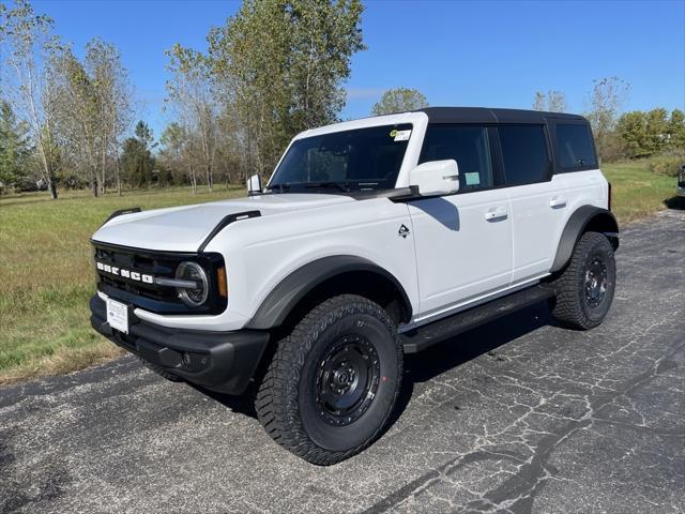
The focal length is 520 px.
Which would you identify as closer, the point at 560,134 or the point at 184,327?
the point at 184,327

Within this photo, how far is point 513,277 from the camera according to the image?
165 inches

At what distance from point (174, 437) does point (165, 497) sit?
614 millimetres

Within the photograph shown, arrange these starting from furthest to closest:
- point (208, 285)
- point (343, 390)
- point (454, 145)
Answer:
1. point (454, 145)
2. point (343, 390)
3. point (208, 285)

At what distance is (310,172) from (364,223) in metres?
1.19

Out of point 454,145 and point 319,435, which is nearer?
point 319,435

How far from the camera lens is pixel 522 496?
254 cm

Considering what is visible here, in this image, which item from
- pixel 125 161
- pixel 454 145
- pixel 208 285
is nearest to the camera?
pixel 208 285

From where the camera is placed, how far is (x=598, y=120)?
51.8m

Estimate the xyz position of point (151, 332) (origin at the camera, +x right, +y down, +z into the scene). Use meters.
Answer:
(-1.02, 0.40, 2.79)

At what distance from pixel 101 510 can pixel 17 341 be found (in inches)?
132

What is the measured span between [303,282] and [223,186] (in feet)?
183

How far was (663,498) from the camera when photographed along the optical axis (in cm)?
250

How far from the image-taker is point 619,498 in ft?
8.26

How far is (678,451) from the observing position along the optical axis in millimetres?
2908

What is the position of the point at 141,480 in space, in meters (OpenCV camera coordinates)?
(-1.06, 1.18, 2.77)

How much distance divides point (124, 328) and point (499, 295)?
9.05 ft

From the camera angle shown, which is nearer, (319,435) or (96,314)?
(319,435)

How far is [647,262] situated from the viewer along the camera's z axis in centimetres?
819

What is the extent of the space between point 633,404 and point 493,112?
2368 mm

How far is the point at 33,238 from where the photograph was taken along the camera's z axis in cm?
1362

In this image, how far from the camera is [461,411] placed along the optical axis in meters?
3.45

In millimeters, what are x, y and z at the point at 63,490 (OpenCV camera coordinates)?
(-1429, 1199, 2689)
